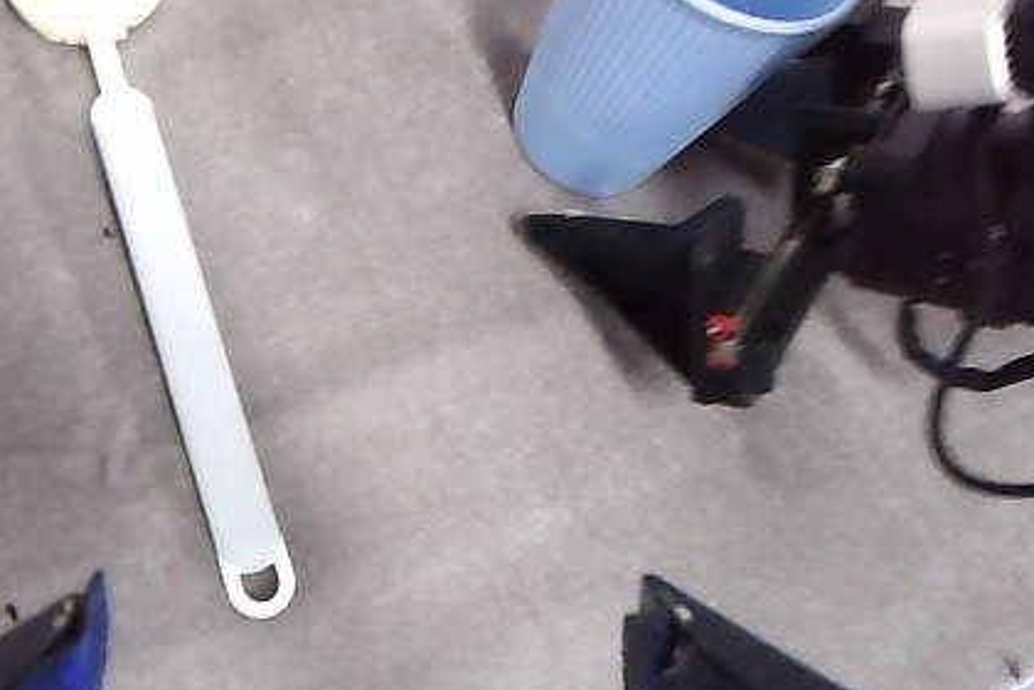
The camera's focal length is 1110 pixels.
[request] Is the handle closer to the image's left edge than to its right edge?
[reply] Yes
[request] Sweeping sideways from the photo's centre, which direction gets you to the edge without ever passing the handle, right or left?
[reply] Right
